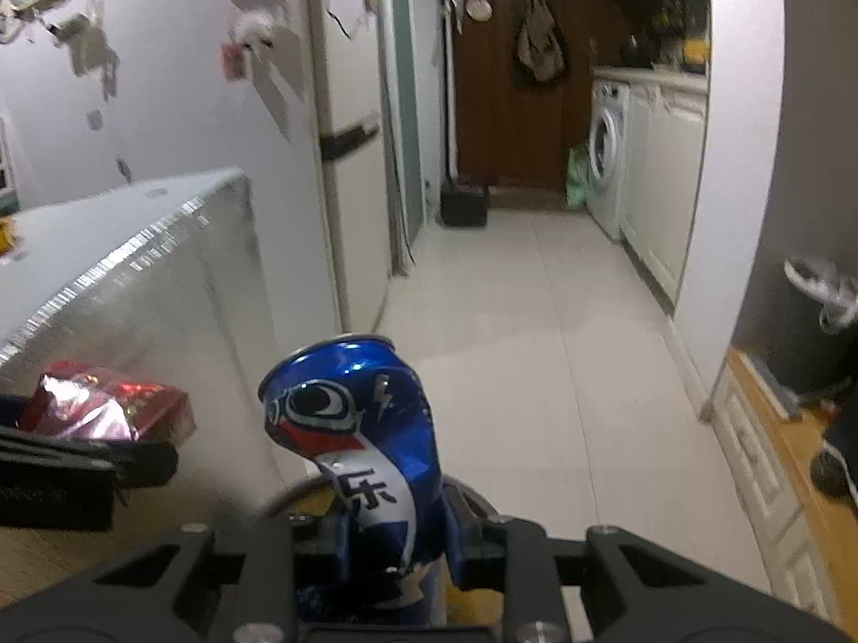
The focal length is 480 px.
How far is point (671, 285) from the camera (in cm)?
154.8
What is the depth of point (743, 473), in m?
0.95
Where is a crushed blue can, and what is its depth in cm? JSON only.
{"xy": [344, 400], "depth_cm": 12.1}
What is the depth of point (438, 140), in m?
2.58
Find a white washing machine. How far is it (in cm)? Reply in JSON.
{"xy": [610, 97], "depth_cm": 199.6}
